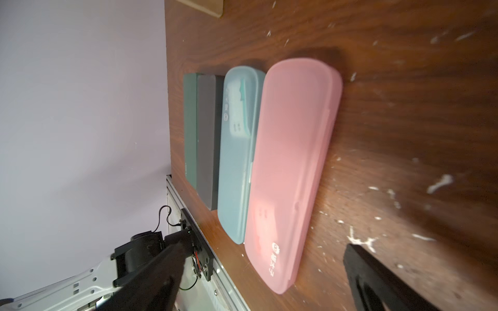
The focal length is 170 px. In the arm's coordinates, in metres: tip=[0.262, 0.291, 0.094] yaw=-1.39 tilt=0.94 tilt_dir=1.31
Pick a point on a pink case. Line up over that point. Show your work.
Pink case: at (291, 167)
Spot straight below the gripper: (334, 214)
Gap right in the picture ≈ -0.033 m
Gap up in the picture ≈ 0.036 m
Picture right, in the arm's axes = (cos(yaw), sin(yaw)) = (cos(-1.39), sin(-1.39)) = (0.180, -0.984)
Picture up, in the arm's axes = (-sin(yaw), cos(yaw)) = (0.984, 0.180)
Move = gap right · picture right + gap up · picture up = -0.033 · (0.180, -0.984) + 0.036 · (0.984, 0.180) = (0.029, 0.039) m
Goal = tip + move = (0.262, 0.291) + (0.029, 0.039) = (0.291, 0.330) m
Length of the move = √(0.029² + 0.039²) = 0.049 m
Lined up before the move (within 0.02 m)? 0.049 ≥ 0.02, so no
